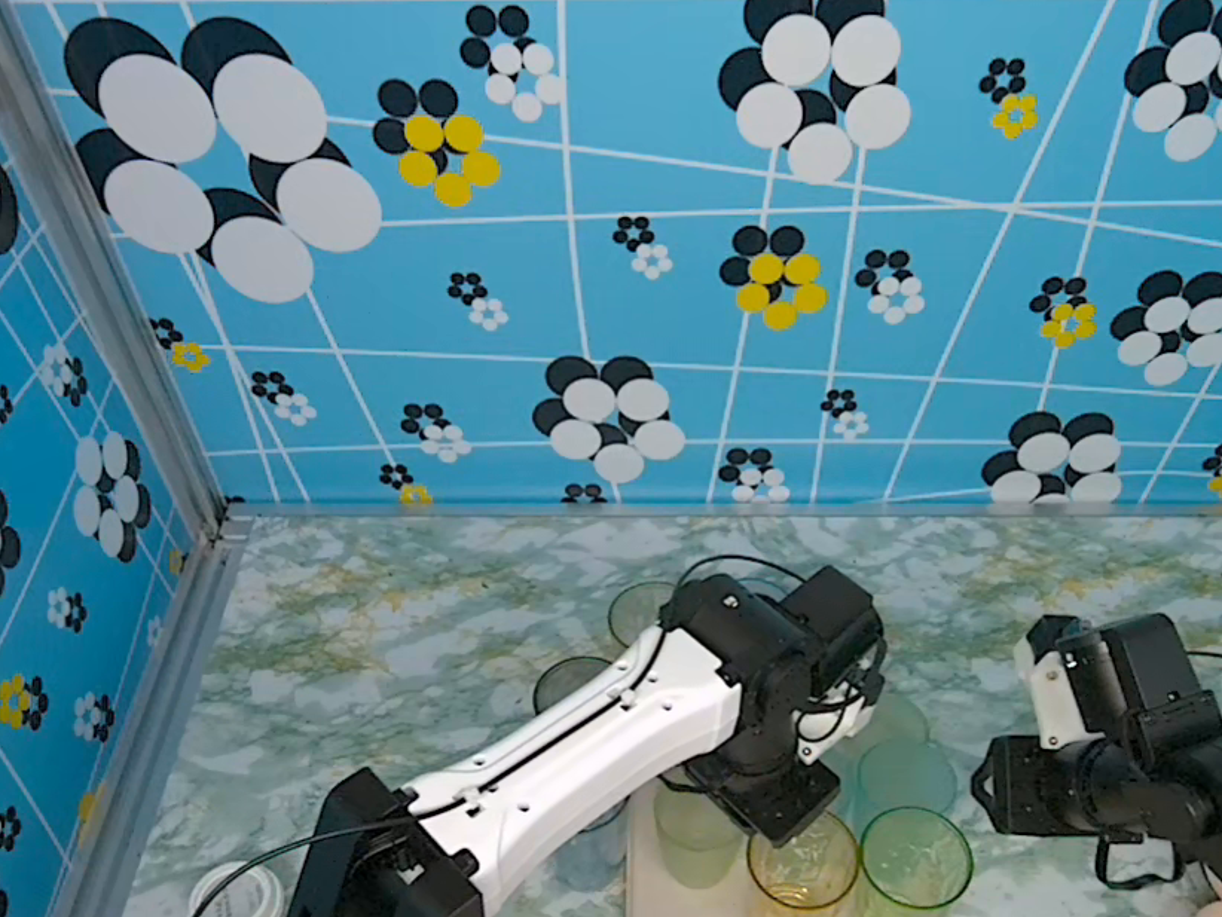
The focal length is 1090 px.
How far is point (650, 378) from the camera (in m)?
1.144
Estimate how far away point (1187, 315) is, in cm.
107.5
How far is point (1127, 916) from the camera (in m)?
0.926
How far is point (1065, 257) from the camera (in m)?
1.036
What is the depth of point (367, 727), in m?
1.055
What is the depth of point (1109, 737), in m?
0.649
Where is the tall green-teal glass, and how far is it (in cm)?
(913, 772), 88.3 cm
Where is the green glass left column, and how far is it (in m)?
(906, 852), 0.845 m
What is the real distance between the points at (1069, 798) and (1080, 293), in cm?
59.0
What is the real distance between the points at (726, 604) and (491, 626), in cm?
55.6
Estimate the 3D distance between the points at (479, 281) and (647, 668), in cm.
61.7
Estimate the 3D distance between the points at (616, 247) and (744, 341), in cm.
16.6
